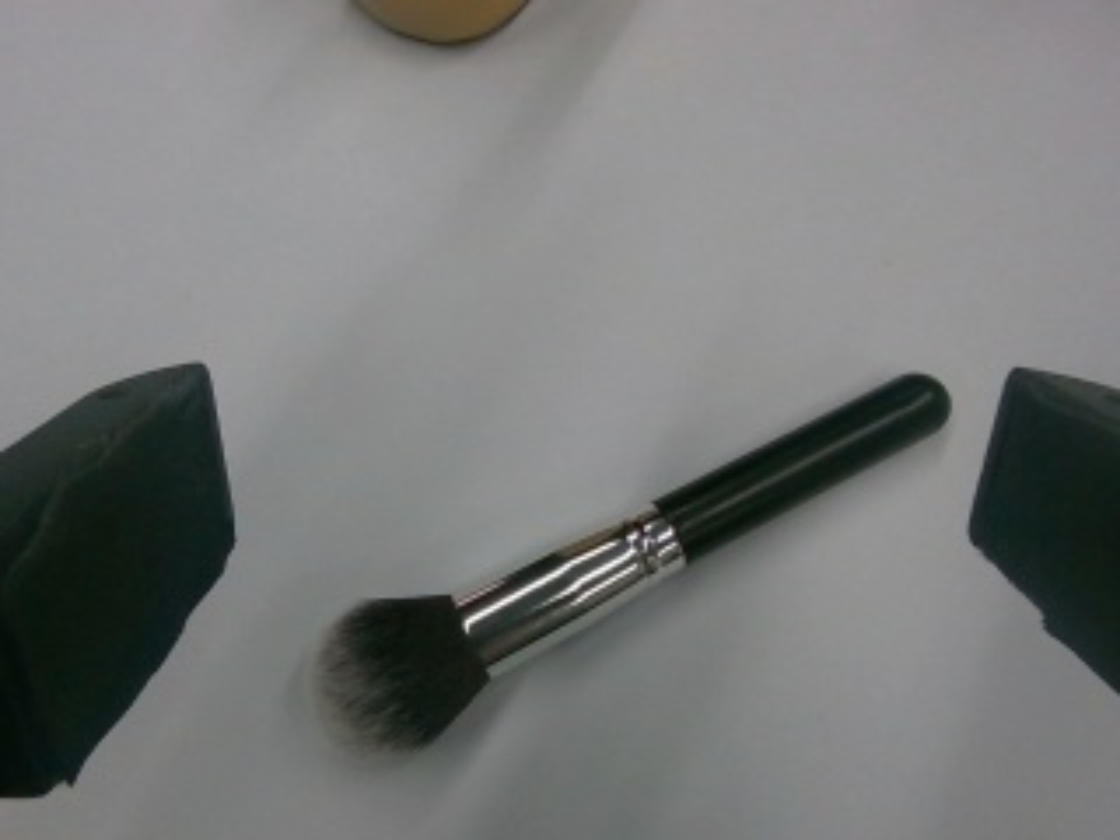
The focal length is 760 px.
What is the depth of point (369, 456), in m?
0.198
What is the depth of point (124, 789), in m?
0.169
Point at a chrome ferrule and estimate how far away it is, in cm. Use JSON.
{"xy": [558, 593], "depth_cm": 16.7}
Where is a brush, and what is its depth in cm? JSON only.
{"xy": [414, 652], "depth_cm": 15.9}
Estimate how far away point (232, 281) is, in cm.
22.0
